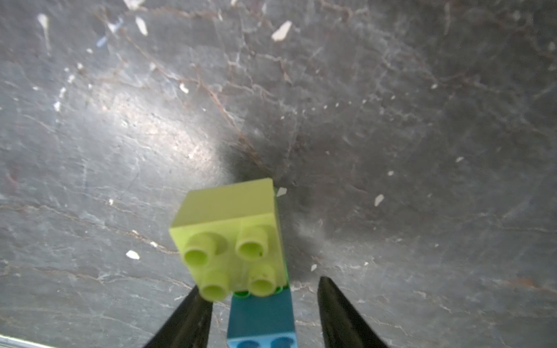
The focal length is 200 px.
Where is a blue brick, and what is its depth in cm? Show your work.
Position in the image: (262, 326)
Opposite edges: (228, 326), (293, 317)
Size in pixels = sqrt((293 - 228)^2 + (326 - 317)^2) = 66 px
Physical size ≈ 3.1 cm
Depth = focal length * physical size / size in pixels = 200 * 3.1 / 66 = 9.4 cm
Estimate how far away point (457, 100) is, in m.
0.08
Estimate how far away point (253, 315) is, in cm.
9.4
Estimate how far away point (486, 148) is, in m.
0.09
